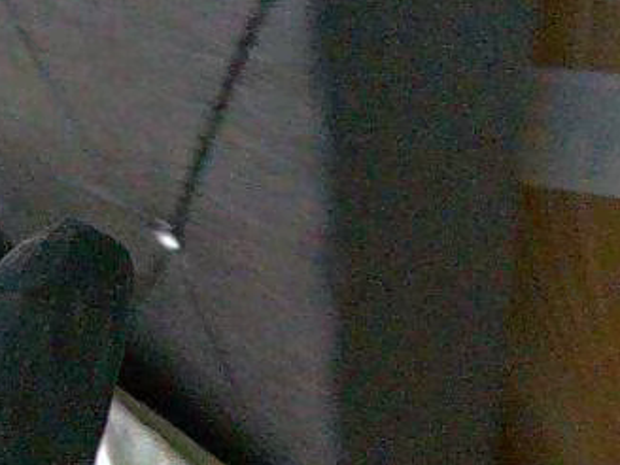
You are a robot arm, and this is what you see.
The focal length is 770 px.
How far is point x=59, y=118 from point x=4, y=327? (in inches) Leave out the unit.
=> 17.3
please estimate depth for point x=241, y=305
(in inches) Leave out the unit.
=> 17.4
What distance separates point x=59, y=118 from the camera? (in inches) Leave out the unit.
=> 19.1
Give me the range from the camera to point x=4, y=327. (in inches) Leave out the unit.
=> 2.8
Camera-to-point x=25, y=365 range? (in inches) Leave out the unit.
=> 2.7
